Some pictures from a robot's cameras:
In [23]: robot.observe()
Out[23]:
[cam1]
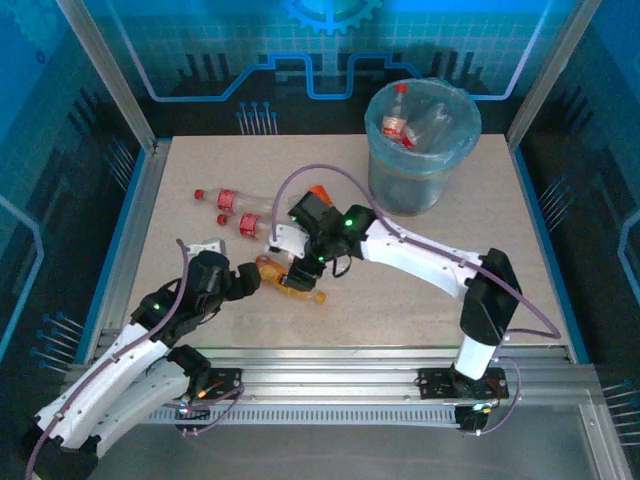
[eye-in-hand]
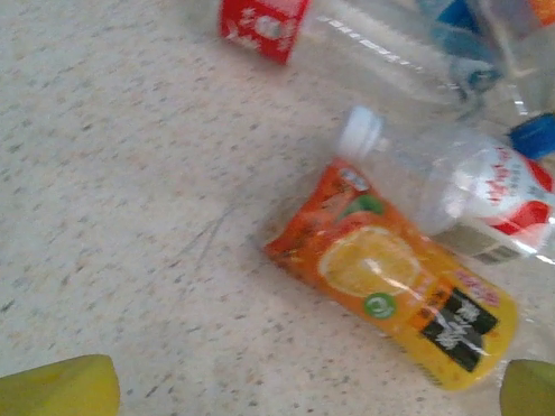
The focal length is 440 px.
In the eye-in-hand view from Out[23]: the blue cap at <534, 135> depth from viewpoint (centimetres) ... 27.5
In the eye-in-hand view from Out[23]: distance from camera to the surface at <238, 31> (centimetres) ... 25.5
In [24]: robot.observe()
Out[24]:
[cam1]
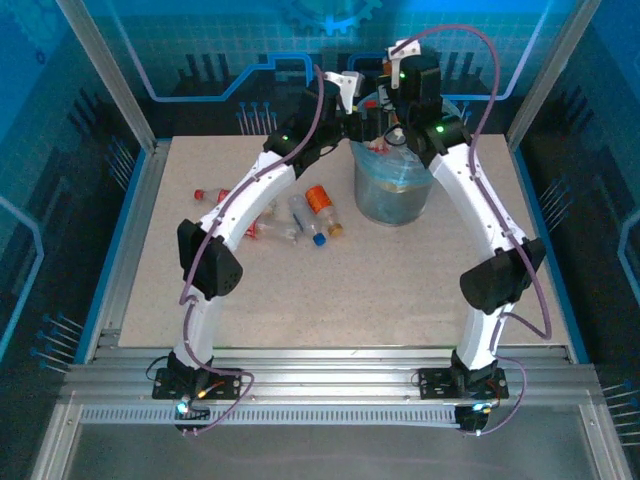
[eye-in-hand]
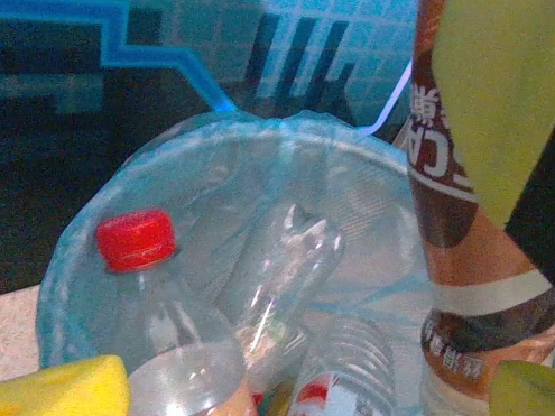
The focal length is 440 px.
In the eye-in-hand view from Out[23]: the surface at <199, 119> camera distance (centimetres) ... 25.7
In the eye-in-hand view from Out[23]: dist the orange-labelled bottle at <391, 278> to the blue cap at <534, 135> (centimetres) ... 16.0
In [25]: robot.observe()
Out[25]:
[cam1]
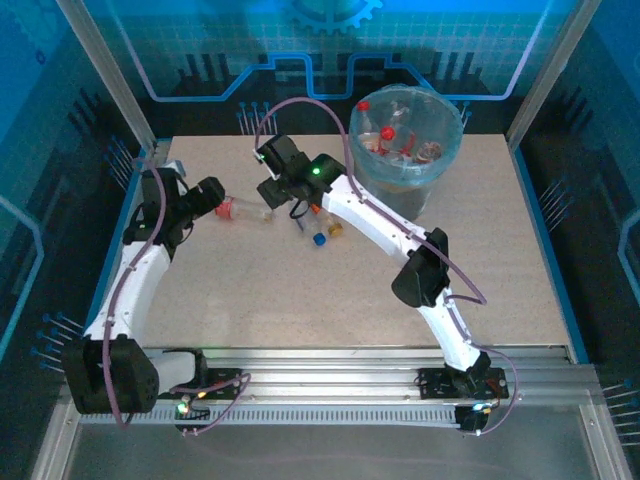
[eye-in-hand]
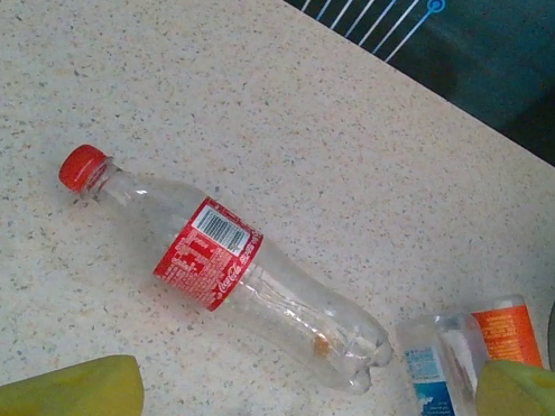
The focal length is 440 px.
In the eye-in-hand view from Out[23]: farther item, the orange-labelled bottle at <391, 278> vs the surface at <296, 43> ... surface at <296, 43>
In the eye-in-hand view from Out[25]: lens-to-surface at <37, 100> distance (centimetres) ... 32.1
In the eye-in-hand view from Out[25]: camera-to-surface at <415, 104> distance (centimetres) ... 49.4
